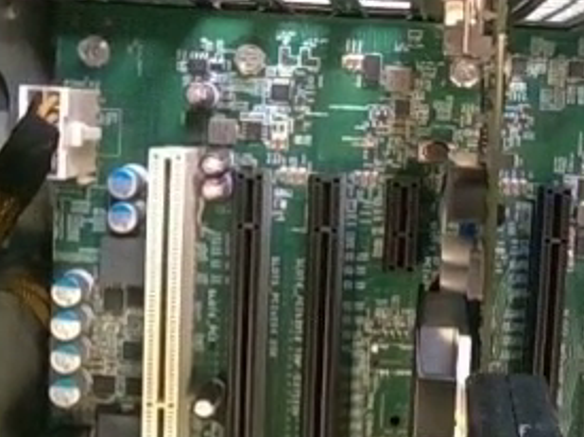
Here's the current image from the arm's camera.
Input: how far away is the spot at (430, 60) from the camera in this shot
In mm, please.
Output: About 225 millimeters
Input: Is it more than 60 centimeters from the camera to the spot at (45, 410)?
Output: No
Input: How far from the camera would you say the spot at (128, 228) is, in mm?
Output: About 233 millimeters
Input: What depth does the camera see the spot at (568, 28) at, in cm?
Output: About 21.6 centimeters
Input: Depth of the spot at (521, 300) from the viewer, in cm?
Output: About 22.8 centimeters
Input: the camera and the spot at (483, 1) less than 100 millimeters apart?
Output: No
